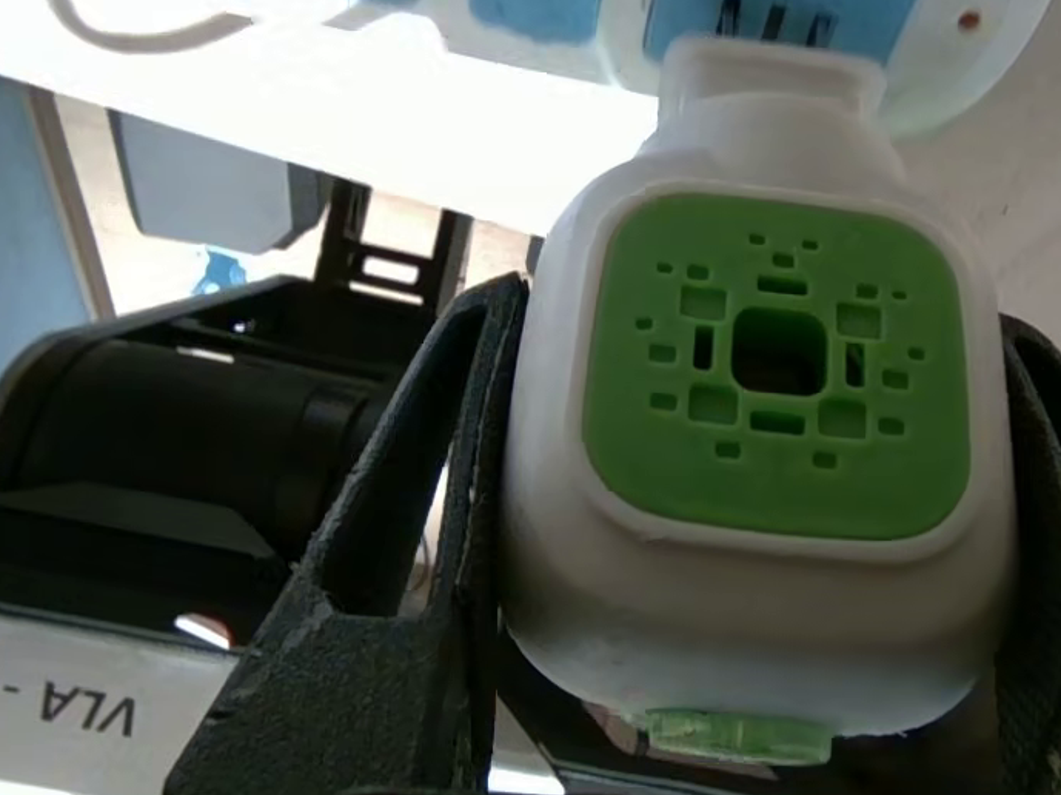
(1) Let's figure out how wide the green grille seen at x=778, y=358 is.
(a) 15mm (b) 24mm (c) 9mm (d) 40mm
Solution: d
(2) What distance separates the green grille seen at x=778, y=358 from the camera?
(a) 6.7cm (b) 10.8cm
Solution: b
